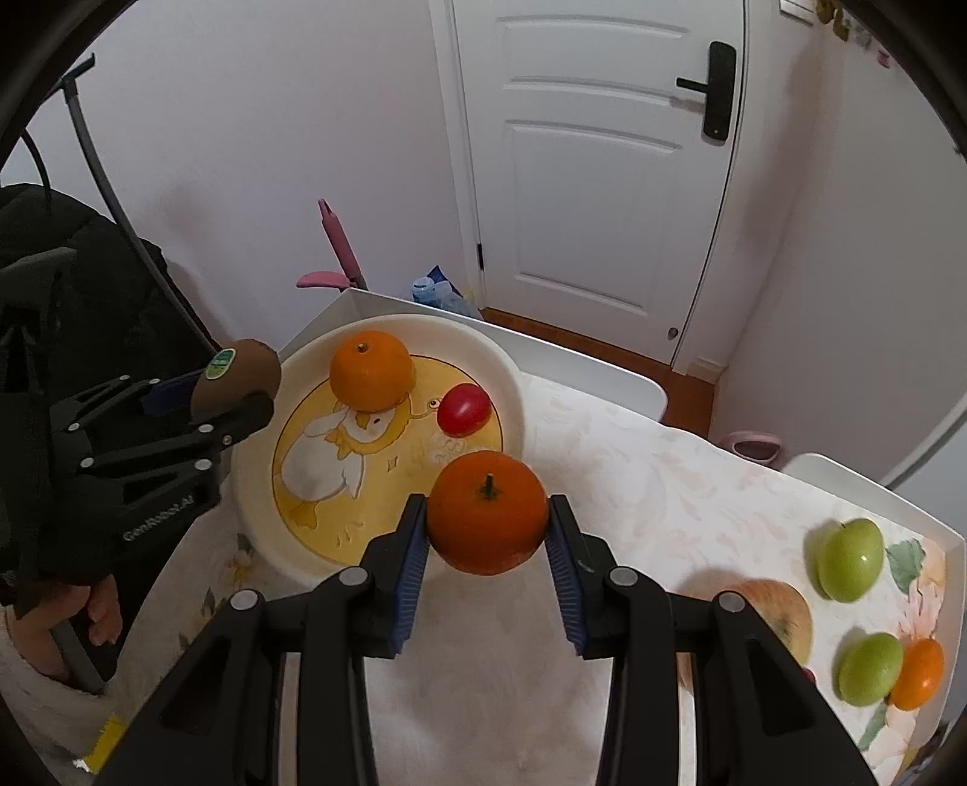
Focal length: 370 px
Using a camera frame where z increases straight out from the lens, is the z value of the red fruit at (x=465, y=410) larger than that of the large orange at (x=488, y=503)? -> Yes
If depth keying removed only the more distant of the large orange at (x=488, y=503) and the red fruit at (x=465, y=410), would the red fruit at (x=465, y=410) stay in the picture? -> No
